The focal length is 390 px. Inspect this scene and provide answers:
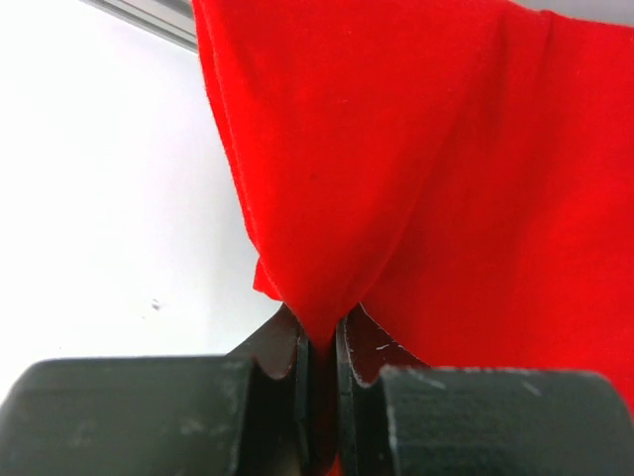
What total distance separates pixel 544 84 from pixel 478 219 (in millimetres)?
74

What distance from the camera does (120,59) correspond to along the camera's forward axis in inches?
10.07

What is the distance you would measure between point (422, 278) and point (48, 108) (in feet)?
0.80

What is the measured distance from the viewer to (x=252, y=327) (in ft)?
1.19

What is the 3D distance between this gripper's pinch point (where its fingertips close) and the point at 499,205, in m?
0.10

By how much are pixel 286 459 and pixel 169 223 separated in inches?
10.52

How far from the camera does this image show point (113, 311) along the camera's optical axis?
280mm

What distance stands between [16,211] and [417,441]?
28.2 centimetres

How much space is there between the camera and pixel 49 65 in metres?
0.23

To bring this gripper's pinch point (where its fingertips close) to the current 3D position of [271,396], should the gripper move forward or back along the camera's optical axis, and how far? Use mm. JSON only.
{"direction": "back", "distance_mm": 106}

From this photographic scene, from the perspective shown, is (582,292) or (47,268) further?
(47,268)

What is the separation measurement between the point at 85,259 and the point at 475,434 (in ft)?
0.95

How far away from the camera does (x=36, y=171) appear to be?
0.24 meters

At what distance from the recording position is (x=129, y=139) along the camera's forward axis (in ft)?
0.88

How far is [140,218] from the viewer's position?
282 millimetres

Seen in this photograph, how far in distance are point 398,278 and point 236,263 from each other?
197 millimetres

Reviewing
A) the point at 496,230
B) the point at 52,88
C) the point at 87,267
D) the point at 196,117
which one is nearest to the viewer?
the point at 496,230

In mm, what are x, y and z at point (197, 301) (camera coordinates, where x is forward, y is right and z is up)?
(323, -104, -53)

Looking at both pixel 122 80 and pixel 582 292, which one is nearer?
pixel 582 292

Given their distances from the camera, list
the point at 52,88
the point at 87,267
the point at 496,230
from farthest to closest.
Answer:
1. the point at 87,267
2. the point at 52,88
3. the point at 496,230

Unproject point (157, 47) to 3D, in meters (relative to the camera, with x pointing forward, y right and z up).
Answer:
(0.268, -0.116, 0.134)

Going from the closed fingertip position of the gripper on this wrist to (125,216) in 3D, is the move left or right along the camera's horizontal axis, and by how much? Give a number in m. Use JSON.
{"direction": "left", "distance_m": 0.142}

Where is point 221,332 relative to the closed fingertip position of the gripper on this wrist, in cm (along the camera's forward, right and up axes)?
(19.4, -9.0, -6.4)

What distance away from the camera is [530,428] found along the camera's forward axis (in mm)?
30

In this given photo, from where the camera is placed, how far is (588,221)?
0.623 ft

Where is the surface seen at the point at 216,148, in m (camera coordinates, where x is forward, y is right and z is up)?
(0.312, -0.085, 0.073)

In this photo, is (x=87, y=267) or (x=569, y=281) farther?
(x=87, y=267)
